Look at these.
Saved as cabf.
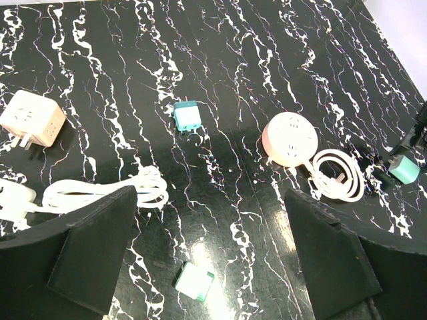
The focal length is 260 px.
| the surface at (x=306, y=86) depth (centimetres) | 56.1 |
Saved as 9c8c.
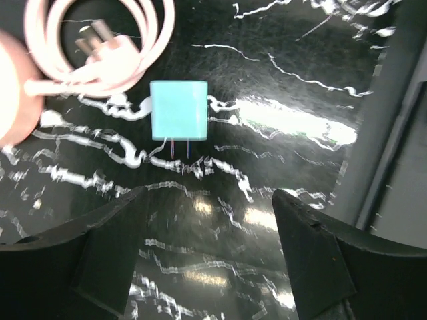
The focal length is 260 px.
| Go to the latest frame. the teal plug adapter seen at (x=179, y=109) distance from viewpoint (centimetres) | 18.9 |
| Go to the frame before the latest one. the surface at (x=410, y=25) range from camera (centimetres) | 66.2 |
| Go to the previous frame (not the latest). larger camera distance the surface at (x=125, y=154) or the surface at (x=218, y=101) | surface at (x=218, y=101) |
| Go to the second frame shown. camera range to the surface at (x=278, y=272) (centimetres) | 24.3 |
